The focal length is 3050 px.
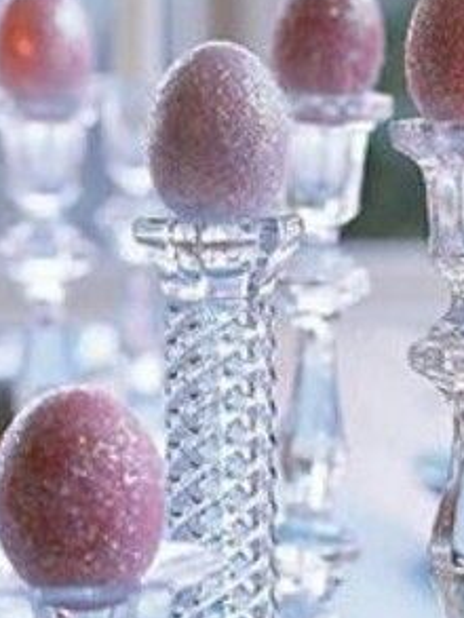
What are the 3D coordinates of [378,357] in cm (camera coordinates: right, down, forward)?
(12, 4, 245)

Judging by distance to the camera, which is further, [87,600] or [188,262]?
[188,262]

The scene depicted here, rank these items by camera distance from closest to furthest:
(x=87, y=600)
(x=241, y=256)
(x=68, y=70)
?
(x=87, y=600) → (x=241, y=256) → (x=68, y=70)

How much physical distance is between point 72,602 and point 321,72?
47cm

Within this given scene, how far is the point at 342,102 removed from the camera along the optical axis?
129cm

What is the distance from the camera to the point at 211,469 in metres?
1.10

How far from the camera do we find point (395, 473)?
1.95 meters

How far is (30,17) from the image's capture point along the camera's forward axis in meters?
1.57

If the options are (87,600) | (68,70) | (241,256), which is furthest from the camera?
(68,70)

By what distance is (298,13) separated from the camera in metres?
1.30

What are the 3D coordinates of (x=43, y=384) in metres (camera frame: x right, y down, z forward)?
(-0.10, 0.04, 1.65)

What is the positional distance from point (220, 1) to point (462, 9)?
2.88 m

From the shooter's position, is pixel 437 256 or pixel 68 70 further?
pixel 68 70

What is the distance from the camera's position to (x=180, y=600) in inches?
43.8

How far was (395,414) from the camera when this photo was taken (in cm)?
219

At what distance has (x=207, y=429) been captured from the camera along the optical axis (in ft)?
3.59

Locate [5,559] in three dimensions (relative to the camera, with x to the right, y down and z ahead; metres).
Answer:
(-0.07, 0.07, 0.90)

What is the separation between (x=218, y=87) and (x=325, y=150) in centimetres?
25

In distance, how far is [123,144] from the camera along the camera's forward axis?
1.70 m

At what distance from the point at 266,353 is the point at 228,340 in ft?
0.06

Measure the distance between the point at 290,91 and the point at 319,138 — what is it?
0.02m

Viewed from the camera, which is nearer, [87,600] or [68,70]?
[87,600]

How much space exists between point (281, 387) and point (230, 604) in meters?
1.08
